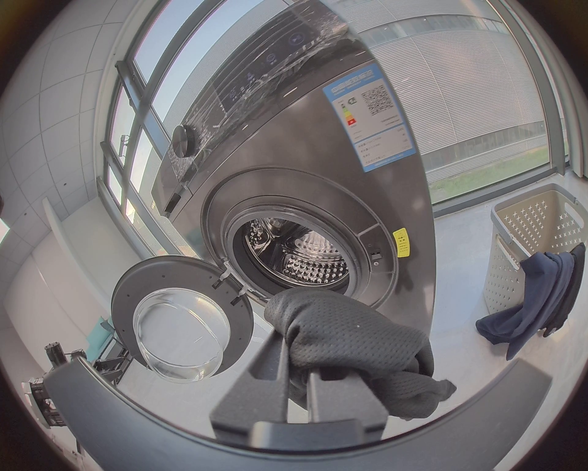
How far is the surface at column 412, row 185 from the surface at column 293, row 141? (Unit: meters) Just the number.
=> 0.160
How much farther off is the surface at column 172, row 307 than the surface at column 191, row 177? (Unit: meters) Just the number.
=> 0.055
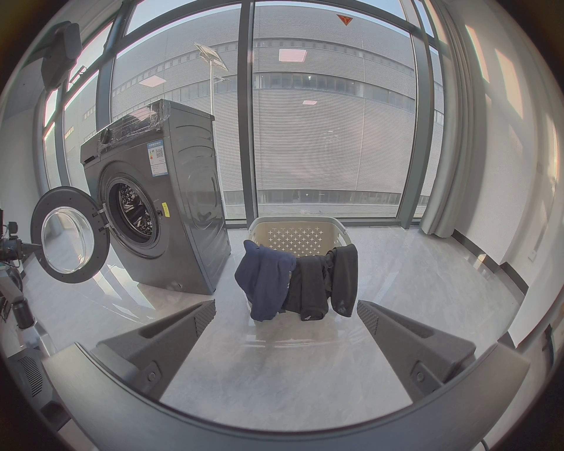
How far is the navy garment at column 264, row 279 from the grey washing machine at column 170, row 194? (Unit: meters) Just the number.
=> 0.419
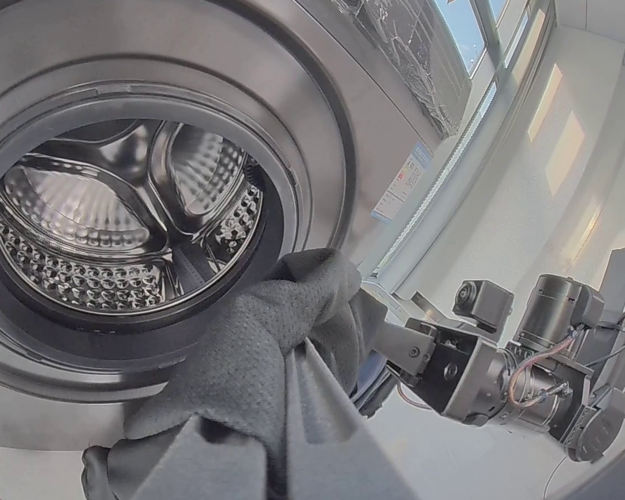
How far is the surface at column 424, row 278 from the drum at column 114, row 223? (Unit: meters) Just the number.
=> 2.237
